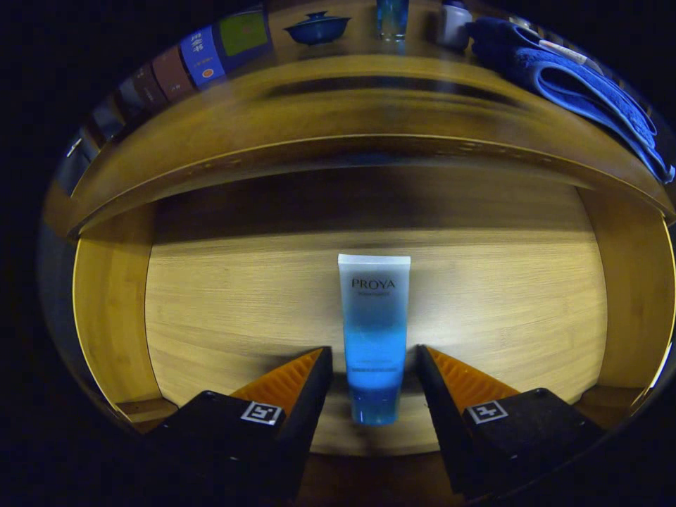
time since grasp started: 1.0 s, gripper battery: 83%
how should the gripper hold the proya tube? gently by its sides, without squeezing hard
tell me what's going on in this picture a gripper with black and orange fingers is around a blue and white proya tube in a light wooden compartment, with a blue cloth and some other items on the surface beyond it.
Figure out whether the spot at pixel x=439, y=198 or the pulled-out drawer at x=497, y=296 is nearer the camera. The pulled-out drawer at x=497, y=296
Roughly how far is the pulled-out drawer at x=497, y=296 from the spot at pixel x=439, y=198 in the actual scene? 95 millimeters
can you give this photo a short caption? A gripper reaches for a tube of cosmetics in a wooden compartment.
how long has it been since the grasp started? 1.0 s
